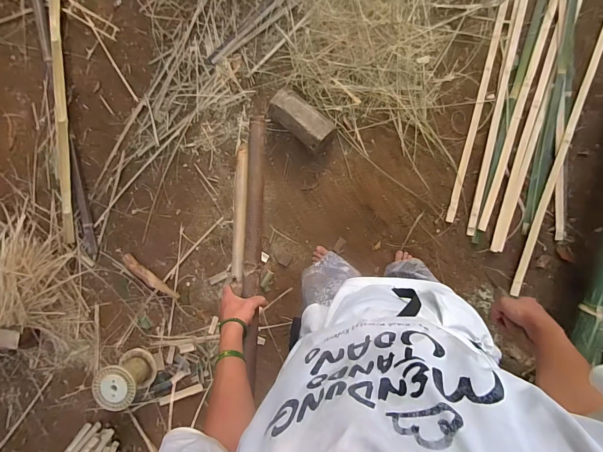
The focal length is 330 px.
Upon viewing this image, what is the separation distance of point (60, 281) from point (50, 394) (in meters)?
0.638

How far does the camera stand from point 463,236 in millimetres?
1365

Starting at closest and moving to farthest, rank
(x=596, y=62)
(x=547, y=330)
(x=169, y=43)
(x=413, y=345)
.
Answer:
(x=413, y=345), (x=547, y=330), (x=596, y=62), (x=169, y=43)

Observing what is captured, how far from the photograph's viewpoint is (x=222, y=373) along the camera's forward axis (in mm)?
567

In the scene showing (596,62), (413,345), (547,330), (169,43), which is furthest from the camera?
(169,43)

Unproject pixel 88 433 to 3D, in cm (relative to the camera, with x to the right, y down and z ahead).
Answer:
(-106.8, 104.1, 163.8)

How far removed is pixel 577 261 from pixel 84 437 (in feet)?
7.896

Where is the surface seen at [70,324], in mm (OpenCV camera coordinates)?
(-1174, 504, 1663)

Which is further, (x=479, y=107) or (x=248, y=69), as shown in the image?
(x=248, y=69)

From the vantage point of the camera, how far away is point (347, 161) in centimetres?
143.6

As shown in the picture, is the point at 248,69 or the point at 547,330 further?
the point at 248,69

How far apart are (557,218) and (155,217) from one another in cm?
176.3

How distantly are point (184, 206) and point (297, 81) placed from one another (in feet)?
2.567

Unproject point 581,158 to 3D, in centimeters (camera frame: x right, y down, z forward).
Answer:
(110.6, -26.7, 129.1)

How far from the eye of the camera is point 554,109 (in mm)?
1301

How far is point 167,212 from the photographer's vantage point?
1.582 metres

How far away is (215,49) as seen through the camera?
152.8 centimetres

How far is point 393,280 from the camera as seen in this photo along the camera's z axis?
0.680 meters

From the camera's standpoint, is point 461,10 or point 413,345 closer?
point 413,345

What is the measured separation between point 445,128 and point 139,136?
4.596 feet

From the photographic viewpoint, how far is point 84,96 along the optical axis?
1608 mm

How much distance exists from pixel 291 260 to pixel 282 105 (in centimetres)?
66.8

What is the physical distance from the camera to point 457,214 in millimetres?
1366
